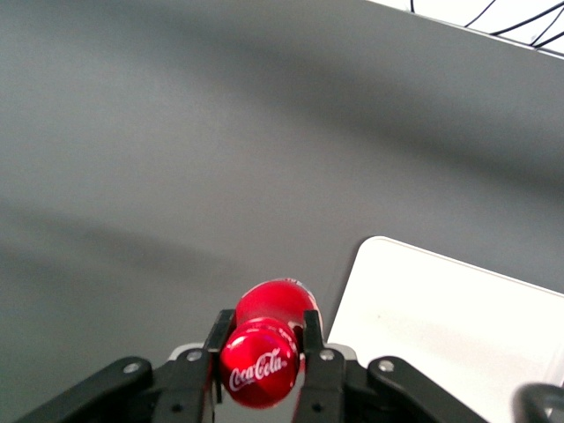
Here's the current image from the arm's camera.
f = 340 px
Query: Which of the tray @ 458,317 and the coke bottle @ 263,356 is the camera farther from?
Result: the tray
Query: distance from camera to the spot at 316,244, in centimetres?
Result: 55.4 cm
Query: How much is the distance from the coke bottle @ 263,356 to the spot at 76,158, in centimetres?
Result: 57.4 cm
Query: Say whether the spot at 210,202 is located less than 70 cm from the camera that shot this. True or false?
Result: true
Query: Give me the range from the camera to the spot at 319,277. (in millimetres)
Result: 558 mm
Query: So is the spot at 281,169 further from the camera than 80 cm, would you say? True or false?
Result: false
